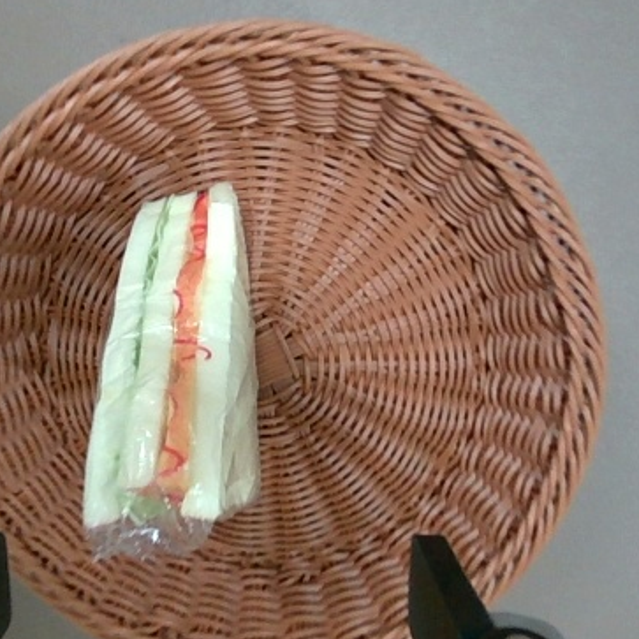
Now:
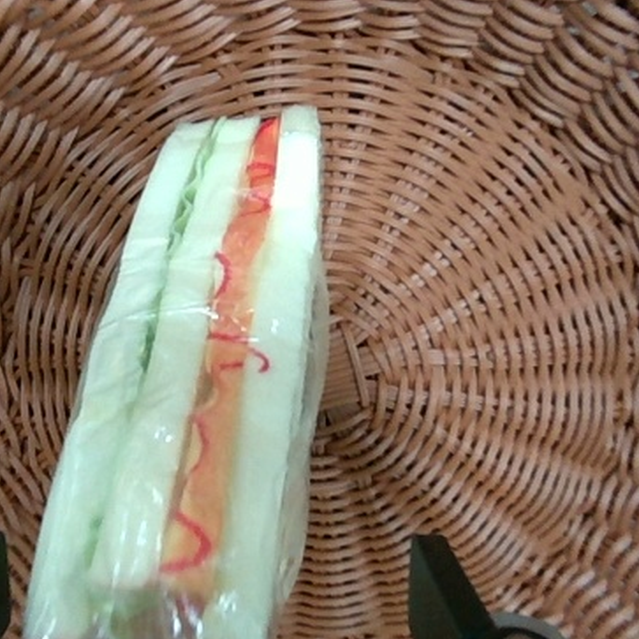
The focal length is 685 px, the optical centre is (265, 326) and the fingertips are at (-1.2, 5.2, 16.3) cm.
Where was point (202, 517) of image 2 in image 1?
[177, 445]
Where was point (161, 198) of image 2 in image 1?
[136, 257]
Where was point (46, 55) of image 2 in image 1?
[51, 172]
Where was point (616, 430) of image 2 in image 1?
[479, 373]
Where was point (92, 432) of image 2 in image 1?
[109, 406]
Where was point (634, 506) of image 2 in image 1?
[494, 424]
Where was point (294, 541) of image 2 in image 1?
[247, 464]
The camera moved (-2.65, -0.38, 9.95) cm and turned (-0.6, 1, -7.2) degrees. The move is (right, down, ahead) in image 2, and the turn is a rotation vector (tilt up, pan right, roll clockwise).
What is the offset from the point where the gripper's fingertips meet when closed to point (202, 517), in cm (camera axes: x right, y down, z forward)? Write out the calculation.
Match in image 1: (177, 445)
Lens distortion: small
Corrected for the turn = (177, 445) rotated by (0.6, -1, 7.2) degrees = (151, 425)
Parallax in y = 425 - 517 = -92 px
Pixels from centre = 425 - 326 = 99 px
Depth = (focal length * move down - pixels from centre * move ahead) / parallax = (685 * (-0.38) - 99 * 9.95) / (-92) = (-260.3 - 985.05) / (-92) = -1245.35 / (-92) = 13.5 cm
Right of the camera = (x - centre x) * depth / focal length = (202 - 265) * 13.5 / 685 = -1.2 cm
Down from the camera = (y - centre y) * depth / focal length = (517 - 326) * 13.5 / 685 = 3.8 cm
Offset = (right, down, depth) - fingertips = (-1.2, 3.8, 13.5) - (-1.2, 5.2, 16.3) = (0.0, -1.4, -2.8) cm
Between the fingers? no
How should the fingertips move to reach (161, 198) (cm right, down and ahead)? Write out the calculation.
Match in image 1: (136, 257)
Lens distortion: small
Corrected for the turn = (136, 257) rotated by (0.6, -1, 7.2) degrees = (134, 233)
Parallax in y = 233 - 198 = 35 px
Pixels from centre = 233 - 326 = -93 px
Depth = (focal length * move down - pixels from centre * move ahead) / parallax = (685 * (-0.38) - (-93) * 9.95) / 35 = (-260.3 - (-925.35)) / 35 = 665.05 / 35 = 19.0 cm
Right of the camera = (x - centre x) * depth / focal length = (161 - 265) * 19.0 / 685 = -2.9 cm
Down from the camera = (y - centre y) * depth / focal length = (198 - 326) * 19.0 / 685 = -3.6 cm
Offset = (right, down, depth) - fingertips = (-2.9, -3.6, 19.0) - (-1.2, 5.2, 16.3) = (-1.7, -8.8, 2.7) cm
Between the fingers? no
